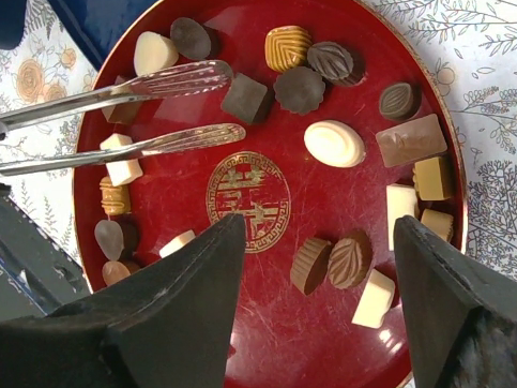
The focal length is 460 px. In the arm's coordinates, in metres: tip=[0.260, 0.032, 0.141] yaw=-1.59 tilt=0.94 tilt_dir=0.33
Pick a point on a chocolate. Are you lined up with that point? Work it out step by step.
Chocolate: at (312, 257)
Where the gripper would land if it went straight down: (411, 200)
Gap right in the picture ≈ -0.061 m
Gap up in the picture ≈ -0.036 m
Picture right, in the arm's axes = (cos(yaw), sin(yaw)) = (cos(-1.59), sin(-1.59)) = (-0.019, -1.000)
Picture up, in the arm's axes = (-sin(yaw), cos(yaw)) = (1.000, -0.019)
Move = gap right · picture right + gap up · picture up = -0.061 · (-0.019, -1.000) + (-0.036) · (1.000, -0.019) = (-0.035, 0.062) m
Target = tip + move = (0.260, 0.032) + (-0.035, 0.062) = (0.225, 0.094) m
Distance to move = √((-0.035)² + 0.062²) = 0.071 m
Lined up (within 0.02 m)? 0.071 ≥ 0.02, so no
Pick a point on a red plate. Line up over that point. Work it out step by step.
Red plate: at (315, 368)
Where the gripper would land if it went straight down: (411, 200)
Gap right in the picture ≈ -0.070 m
Gap up in the picture ≈ -0.113 m
Picture right, in the arm's axes = (cos(yaw), sin(yaw)) = (cos(-1.59), sin(-1.59)) = (-0.019, -1.000)
Picture up, in the arm's axes = (-sin(yaw), cos(yaw)) = (1.000, -0.019)
Move = gap right · picture right + gap up · picture up = -0.070 · (-0.019, -1.000) + (-0.113) · (1.000, -0.019) = (-0.112, 0.072) m
Target = tip + move = (0.260, 0.032) + (-0.112, 0.072) = (0.148, 0.104) m
Distance to move = √((-0.112)² + 0.072²) = 0.133 m
Already lined up (within 0.02 m)? 0.133 ≥ 0.02, so no
